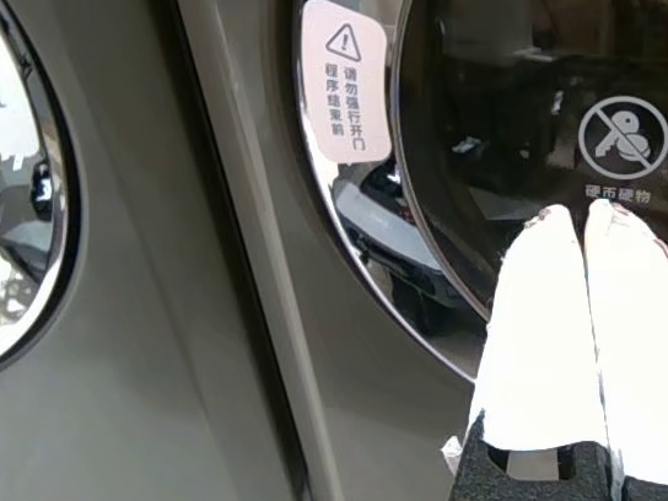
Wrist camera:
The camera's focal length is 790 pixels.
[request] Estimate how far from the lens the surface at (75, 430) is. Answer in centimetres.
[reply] around 79.0 centimetres
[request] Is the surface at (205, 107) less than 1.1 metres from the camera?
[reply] yes
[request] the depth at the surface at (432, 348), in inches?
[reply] around 23.0 inches
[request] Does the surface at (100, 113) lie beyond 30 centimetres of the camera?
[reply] yes
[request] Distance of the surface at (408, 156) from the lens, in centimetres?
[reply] around 49.1 centimetres
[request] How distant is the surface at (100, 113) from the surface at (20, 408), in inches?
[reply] around 12.7 inches
